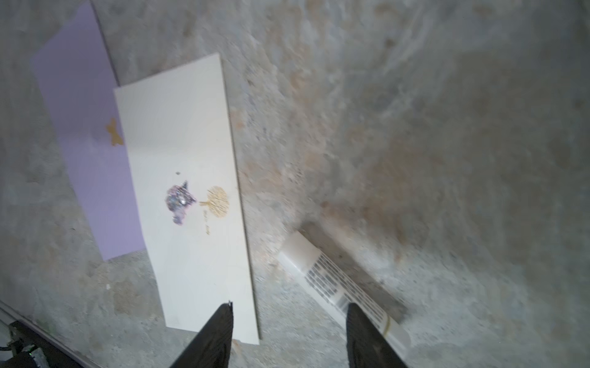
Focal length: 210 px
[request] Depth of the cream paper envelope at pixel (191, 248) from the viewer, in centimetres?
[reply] The z-distance from the camera to the cream paper envelope at pixel (191, 248) is 18.9 centimetres.
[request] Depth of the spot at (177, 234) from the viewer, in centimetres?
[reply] The z-distance from the camera to the spot at (177, 234) is 19.3 centimetres.
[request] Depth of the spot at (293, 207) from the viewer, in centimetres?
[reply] The z-distance from the camera to the spot at (293, 207) is 15.1 centimetres.
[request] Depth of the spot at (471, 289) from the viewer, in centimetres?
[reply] The z-distance from the camera to the spot at (471, 289) is 11.9 centimetres.
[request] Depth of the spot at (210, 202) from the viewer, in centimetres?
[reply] The z-distance from the camera to the spot at (210, 202) is 17.4 centimetres.
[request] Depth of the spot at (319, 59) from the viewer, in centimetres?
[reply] The z-distance from the camera to the spot at (319, 59) is 13.0 centimetres.
